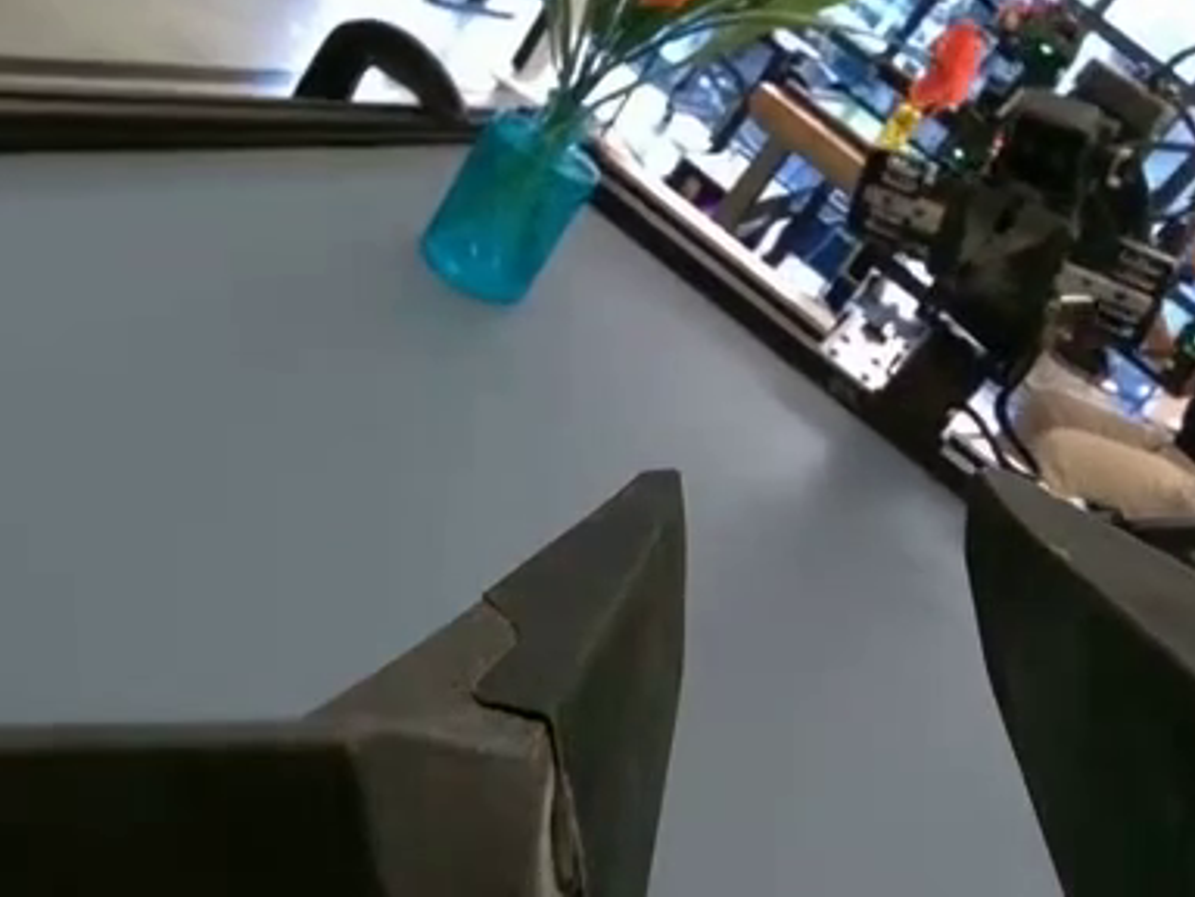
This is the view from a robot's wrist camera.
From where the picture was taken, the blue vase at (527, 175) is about 53cm away.
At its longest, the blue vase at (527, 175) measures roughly 10cm.
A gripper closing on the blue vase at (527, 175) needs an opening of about 6cm.
